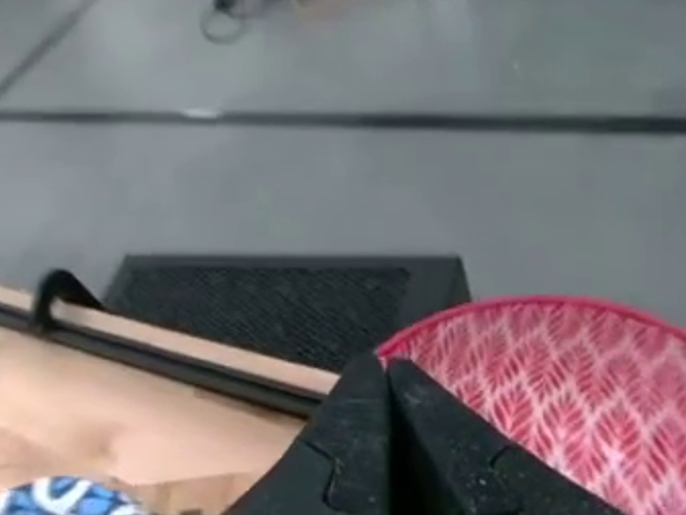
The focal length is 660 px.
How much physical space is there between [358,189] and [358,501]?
2.023 meters

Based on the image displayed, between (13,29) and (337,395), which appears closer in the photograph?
(337,395)

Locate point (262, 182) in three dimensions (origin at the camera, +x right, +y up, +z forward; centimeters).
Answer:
(-27.2, 25.0, 224.1)

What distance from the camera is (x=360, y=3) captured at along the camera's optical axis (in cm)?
286.5

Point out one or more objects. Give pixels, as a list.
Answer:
- red bowl (621,415)

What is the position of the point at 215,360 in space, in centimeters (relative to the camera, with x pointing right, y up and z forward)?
(-10.8, -8.7, 55.6)

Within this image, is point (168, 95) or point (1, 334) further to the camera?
point (168, 95)

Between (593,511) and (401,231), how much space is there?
1.836 metres

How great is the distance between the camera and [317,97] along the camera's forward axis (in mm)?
2496

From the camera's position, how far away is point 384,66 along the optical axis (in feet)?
8.169

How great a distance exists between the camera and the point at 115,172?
2.570m

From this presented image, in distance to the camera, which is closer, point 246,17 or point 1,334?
point 1,334

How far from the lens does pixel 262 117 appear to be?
2486mm

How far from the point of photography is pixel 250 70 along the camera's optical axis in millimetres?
2772

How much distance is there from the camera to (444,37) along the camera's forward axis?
2.491 metres

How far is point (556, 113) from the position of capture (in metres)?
2.018

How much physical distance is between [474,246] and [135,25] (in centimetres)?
244.8

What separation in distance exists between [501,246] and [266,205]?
2.601 ft
